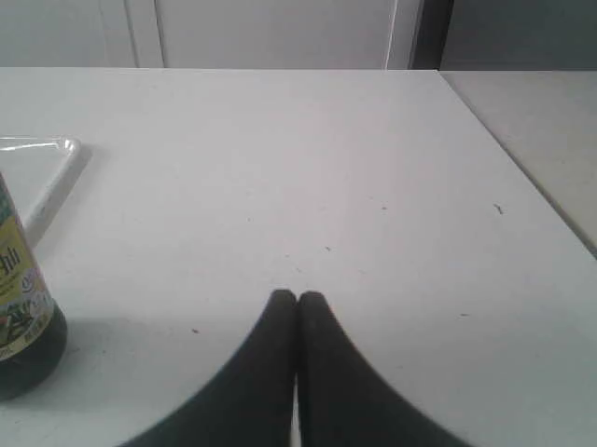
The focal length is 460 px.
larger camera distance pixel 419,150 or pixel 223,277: pixel 419,150
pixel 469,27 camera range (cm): 97.7
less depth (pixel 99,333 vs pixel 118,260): pixel 99,333
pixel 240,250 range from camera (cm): 36.5
